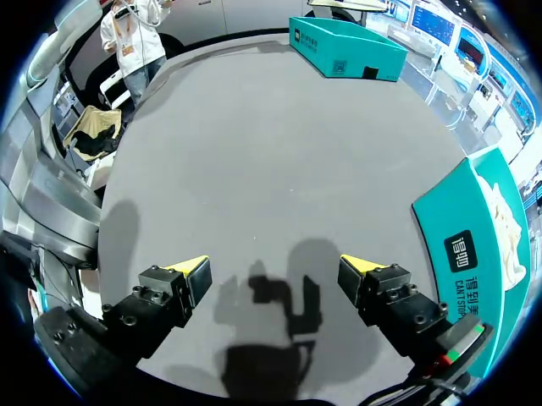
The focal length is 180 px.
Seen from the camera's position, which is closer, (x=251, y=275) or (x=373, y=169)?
(x=251, y=275)

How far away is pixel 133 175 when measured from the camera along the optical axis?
0.298m

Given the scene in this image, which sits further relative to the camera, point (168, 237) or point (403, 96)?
point (403, 96)

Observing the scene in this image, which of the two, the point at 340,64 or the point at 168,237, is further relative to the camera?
the point at 340,64

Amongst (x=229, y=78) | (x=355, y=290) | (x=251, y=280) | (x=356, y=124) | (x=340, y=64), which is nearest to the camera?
(x=355, y=290)

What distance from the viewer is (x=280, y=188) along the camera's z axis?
0.268 m

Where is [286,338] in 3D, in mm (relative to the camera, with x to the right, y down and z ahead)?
(15, 183, 173)

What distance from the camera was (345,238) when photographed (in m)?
0.229

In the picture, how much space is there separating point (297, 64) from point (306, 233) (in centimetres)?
51.8

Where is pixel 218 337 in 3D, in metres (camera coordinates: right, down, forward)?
(-0.075, 0.190, 0.175)

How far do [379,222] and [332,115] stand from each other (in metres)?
0.236

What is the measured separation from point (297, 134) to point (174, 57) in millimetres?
931

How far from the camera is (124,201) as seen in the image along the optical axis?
27.0 cm

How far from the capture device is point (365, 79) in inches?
16.56

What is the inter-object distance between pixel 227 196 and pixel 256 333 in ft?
0.660

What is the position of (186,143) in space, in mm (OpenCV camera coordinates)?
(-178, -104, 322)

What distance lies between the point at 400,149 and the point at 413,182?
0.256 feet

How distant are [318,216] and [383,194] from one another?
0.387 ft

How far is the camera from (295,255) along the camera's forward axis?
22.3 centimetres

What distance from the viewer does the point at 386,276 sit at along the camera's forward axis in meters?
0.066

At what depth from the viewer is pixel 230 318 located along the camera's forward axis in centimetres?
18.8

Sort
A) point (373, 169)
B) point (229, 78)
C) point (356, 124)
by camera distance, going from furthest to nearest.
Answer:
point (229, 78), point (356, 124), point (373, 169)

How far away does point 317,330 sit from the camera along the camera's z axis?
176 mm
